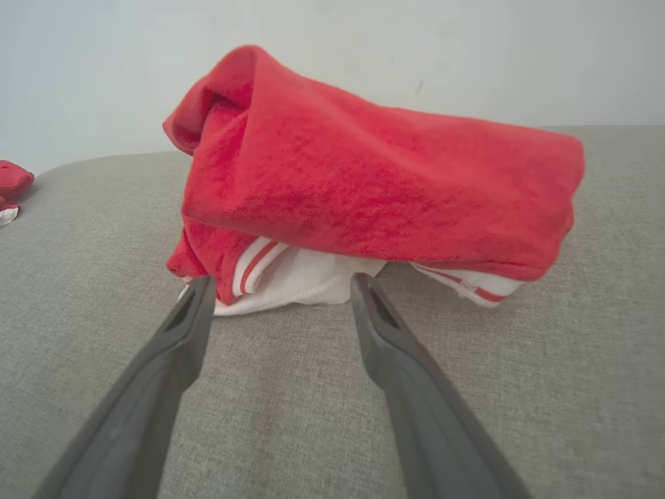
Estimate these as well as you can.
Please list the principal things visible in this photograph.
Crumpled red and white fabric, grey surface, pale wall, two gripper fingers, red item at left edge
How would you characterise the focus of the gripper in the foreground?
The gripper fingers in the foreground appear somewhat soft and blurred.
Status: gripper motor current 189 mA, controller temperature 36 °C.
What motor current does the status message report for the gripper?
The reported gripper motor current is 189 mA.
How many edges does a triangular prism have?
Nine edges
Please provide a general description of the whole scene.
A crumpled piece of red and white fabric with striped edging lies on a grey, textured surface in front of a pale wall. Two dark grey gripper fingers extend from the bottom of the view towards it. Part of another red and white item is visible at the left edge.
please estimate depth for the garment @ (x=379, y=180)
(Unit: millimeters)
109
